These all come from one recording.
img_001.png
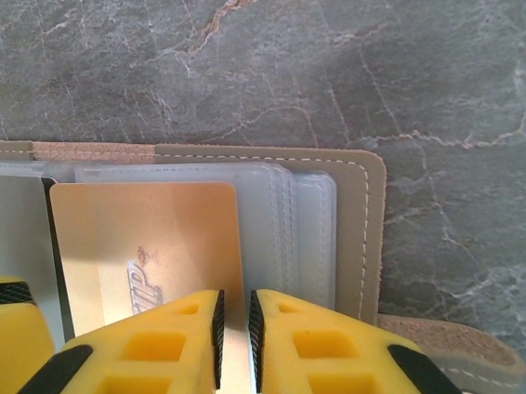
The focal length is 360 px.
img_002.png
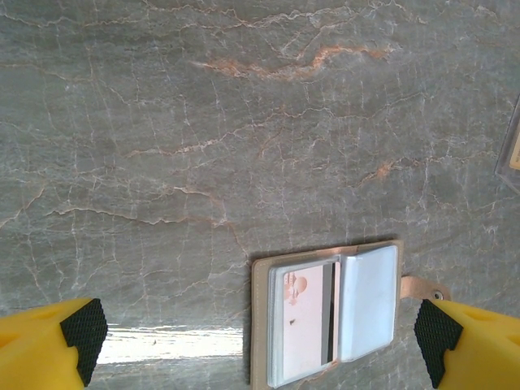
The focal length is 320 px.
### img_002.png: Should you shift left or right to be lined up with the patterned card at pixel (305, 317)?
Right

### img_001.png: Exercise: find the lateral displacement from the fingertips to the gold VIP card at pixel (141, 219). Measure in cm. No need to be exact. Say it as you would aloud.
Three centimetres left

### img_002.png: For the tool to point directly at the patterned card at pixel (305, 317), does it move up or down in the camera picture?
Down

